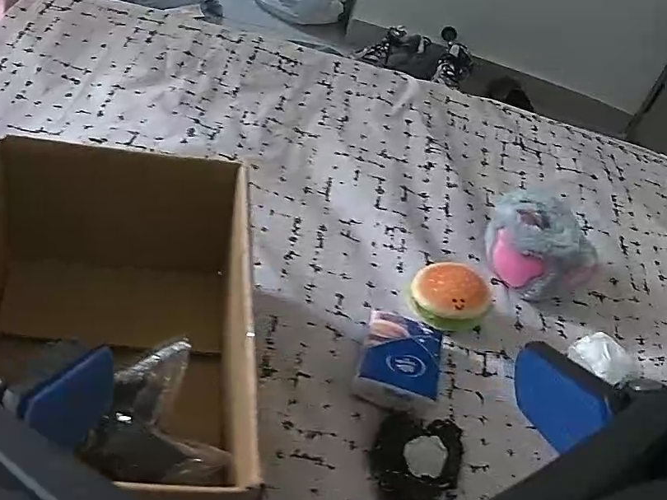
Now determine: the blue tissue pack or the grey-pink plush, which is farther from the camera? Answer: grey-pink plush
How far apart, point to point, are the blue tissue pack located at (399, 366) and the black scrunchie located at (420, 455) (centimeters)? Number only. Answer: 6
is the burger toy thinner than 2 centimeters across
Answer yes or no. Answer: no
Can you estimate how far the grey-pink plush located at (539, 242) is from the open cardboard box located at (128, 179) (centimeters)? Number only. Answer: 30
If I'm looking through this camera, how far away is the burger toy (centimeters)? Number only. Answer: 42
